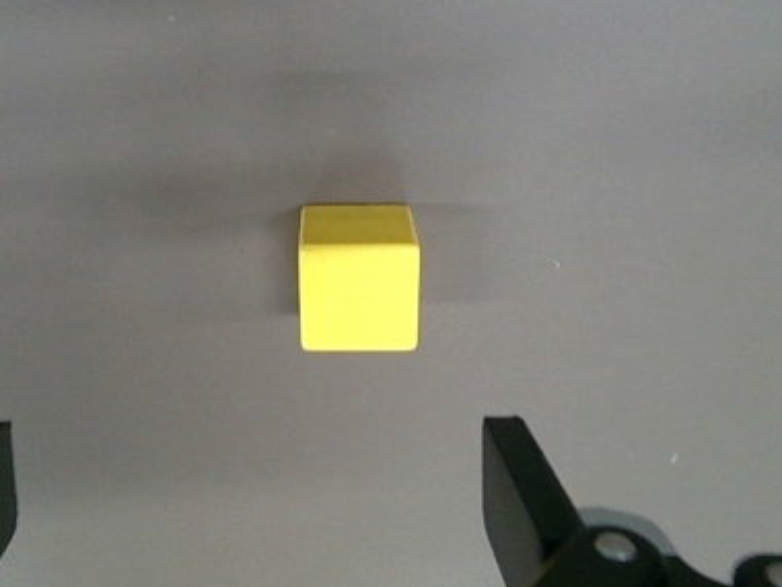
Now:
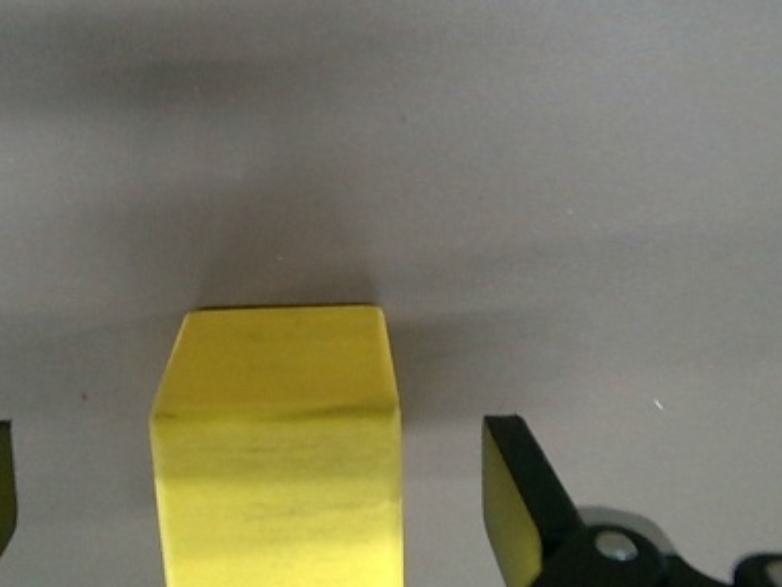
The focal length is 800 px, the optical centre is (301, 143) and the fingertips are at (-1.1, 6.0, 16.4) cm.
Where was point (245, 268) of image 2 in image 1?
[334, 180]
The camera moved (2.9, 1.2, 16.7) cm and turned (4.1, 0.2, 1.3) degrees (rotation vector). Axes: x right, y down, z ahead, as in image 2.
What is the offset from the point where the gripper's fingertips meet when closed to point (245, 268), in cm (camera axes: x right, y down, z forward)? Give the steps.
Match in image 1: (334, 180)
Lens distortion: small
Without the rotation = (334, 180) rotated by (-4.1, -0.2, -1.3) degrees = (333, 237)
Parallax in x = 333 - 245 = 88 px
Pixels from centre = 333 - 301 = 32 px
Depth = (focal length × move right - pixels from centre × move ahead) / parallax = (800 × 2.9 - 32 × 16.7) / 88 = (2320 - 534.4) / 88 = 1785.6 / 88 = 20.3 cm
Right of the camera = (x - centre x) × depth / focal length = (245 - 301) × 20.3 / 800 = -1.4 cm
Down from the camera = (y - centre y) × depth / focal length = (268 - 143) × 20.3 / 800 = 3.2 cm
From the fingertips = (right, down, depth) - fingertips = (-1.4, 3.2, 20.3) - (-1.1, 6.0, 16.4) = (-0.3, -2.8, 3.9) cm
Between the fingers? no
